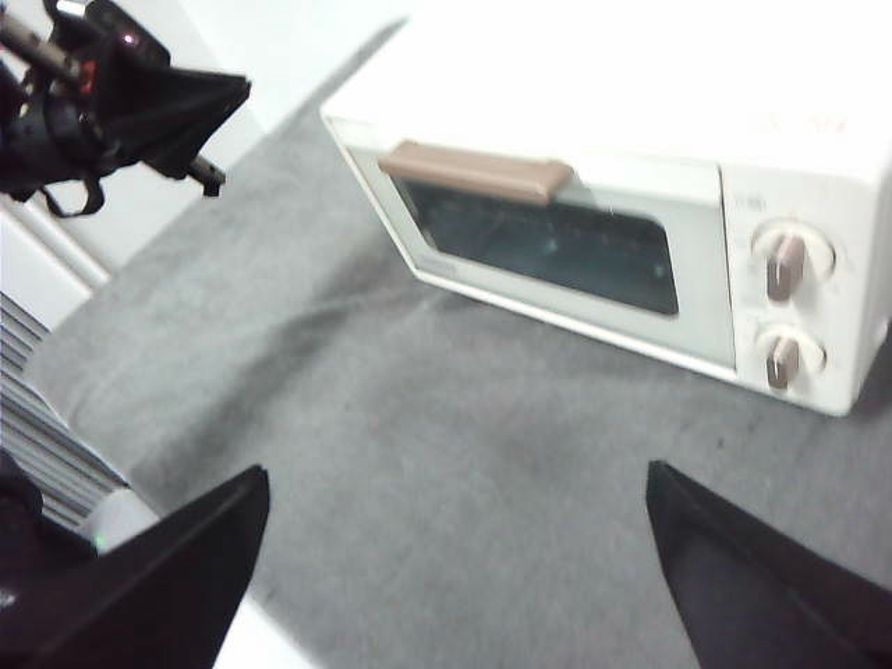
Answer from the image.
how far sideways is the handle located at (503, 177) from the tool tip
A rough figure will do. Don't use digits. right by twenty-six millimetres
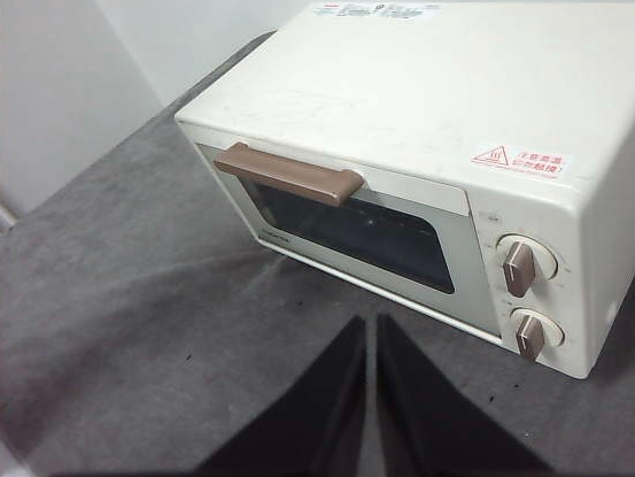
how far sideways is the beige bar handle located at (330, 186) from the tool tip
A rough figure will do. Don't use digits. left by twenty-six millimetres
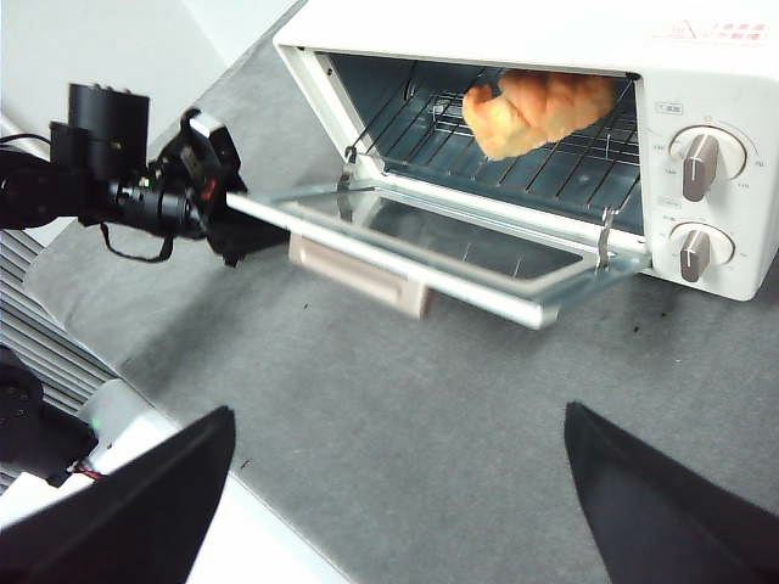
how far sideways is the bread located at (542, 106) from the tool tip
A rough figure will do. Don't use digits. right by ninety-three millimetres
